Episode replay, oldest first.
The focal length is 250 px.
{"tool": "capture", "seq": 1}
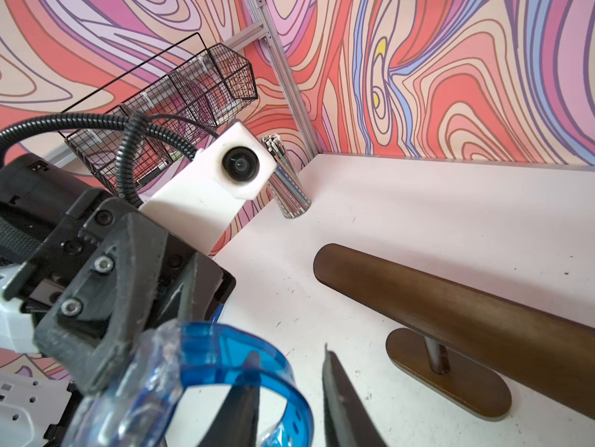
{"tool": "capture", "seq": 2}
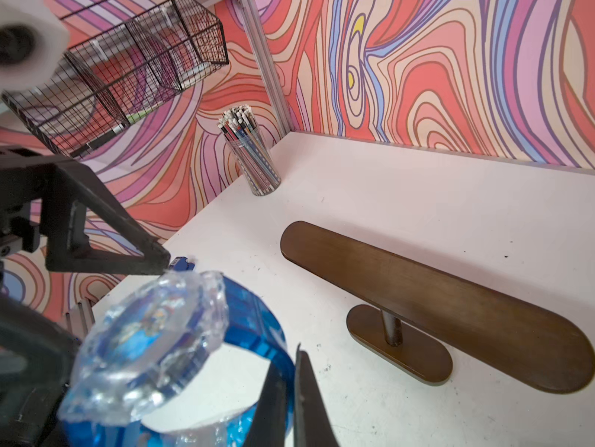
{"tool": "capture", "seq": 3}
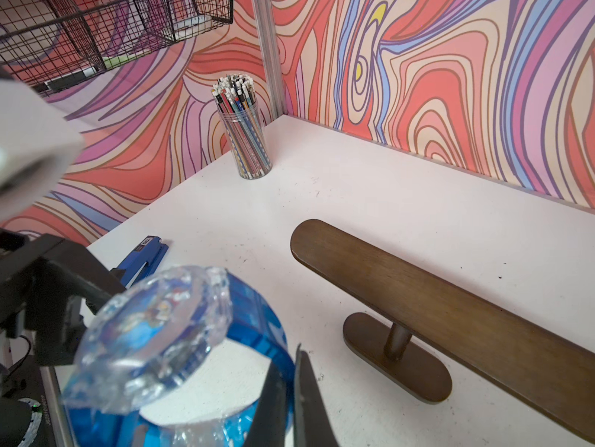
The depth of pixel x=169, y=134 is 606mm.
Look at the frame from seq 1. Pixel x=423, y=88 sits 534mm from the camera.
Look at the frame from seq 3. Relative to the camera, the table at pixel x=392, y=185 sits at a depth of 514mm.
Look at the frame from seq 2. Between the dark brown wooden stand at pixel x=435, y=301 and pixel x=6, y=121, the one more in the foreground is the dark brown wooden stand at pixel x=435, y=301.
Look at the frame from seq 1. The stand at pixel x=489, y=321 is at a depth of 181mm.
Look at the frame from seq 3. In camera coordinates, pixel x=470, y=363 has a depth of 174mm.
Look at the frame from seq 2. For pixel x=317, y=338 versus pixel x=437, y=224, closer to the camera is pixel x=317, y=338.
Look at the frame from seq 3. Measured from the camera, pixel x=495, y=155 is 495mm away.
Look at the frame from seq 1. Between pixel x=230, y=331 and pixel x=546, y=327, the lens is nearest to pixel x=230, y=331.
